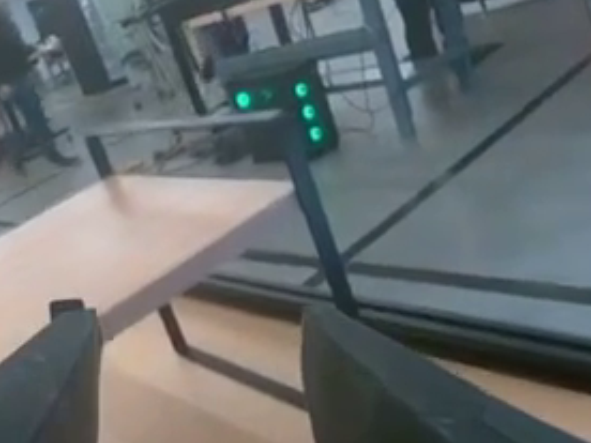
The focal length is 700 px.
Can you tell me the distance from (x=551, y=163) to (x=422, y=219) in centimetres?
53.5

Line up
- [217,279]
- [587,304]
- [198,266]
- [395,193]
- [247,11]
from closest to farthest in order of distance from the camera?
[198,266] < [217,279] < [587,304] < [395,193] < [247,11]

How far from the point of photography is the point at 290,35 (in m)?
3.976

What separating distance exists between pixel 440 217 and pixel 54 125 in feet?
9.364

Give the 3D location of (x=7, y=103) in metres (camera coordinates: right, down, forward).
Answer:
(-1.902, -0.787, 4.326)

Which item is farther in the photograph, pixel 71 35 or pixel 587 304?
pixel 71 35

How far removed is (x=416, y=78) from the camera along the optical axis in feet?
13.502

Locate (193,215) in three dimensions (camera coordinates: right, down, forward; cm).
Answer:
(-5.8, -0.4, 38.4)

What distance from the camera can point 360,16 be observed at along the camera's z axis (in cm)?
375.0

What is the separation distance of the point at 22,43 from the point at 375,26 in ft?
7.420

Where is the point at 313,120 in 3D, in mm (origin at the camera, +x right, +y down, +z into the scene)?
(74, -524, 3721)

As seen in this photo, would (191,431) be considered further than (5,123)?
No

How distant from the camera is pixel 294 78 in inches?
145.76

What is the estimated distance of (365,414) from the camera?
87 millimetres

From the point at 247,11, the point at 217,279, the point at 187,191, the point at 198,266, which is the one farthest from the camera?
the point at 247,11

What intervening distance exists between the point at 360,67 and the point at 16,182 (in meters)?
2.247

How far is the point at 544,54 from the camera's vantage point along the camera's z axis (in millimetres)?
4092

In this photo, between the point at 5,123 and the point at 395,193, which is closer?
the point at 395,193

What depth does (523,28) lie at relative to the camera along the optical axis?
4623 millimetres

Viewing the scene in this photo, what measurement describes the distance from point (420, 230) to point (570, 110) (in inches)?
43.47

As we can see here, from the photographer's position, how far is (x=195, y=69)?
13.529 ft

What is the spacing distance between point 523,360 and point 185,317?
27.3 cm

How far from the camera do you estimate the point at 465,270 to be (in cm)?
226.5
